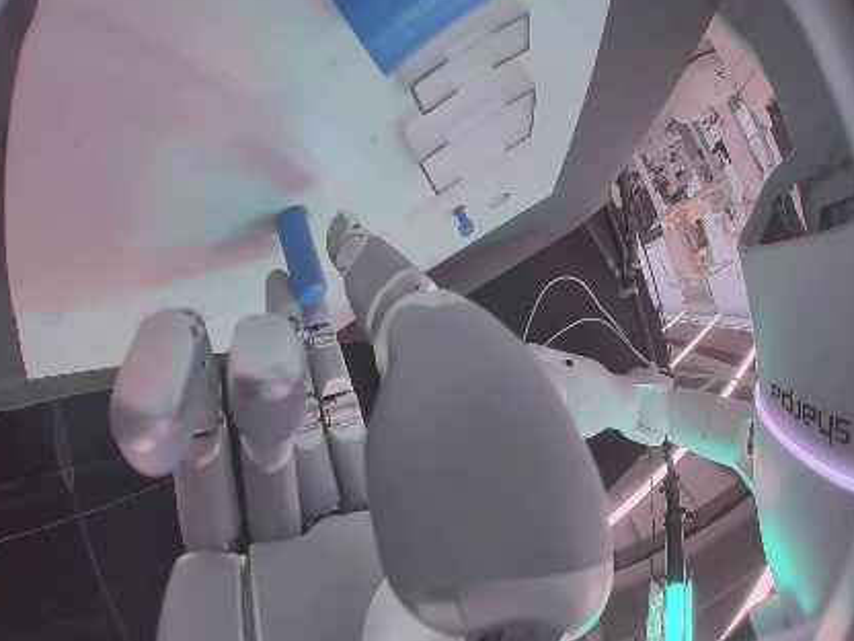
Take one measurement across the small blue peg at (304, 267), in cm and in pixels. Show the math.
Real span ~ 4.7 cm
Opposite edges: (289, 209), (314, 306)
Span in the image = sqrt((314 - 289)**2 + (306 - 209)**2) = 100 px
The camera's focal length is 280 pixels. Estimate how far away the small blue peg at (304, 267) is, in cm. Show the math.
Distance from the camera = focal length * real span / span in the image = 280 * 4.7 / 100 = 13.2 cm
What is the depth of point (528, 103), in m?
0.117
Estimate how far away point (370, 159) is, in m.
0.141
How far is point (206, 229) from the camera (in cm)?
12.3
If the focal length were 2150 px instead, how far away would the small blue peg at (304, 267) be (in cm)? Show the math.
Distance from the camera = focal length * real span / span in the image = 2150 * 4.7 / 100 = 101.0 cm
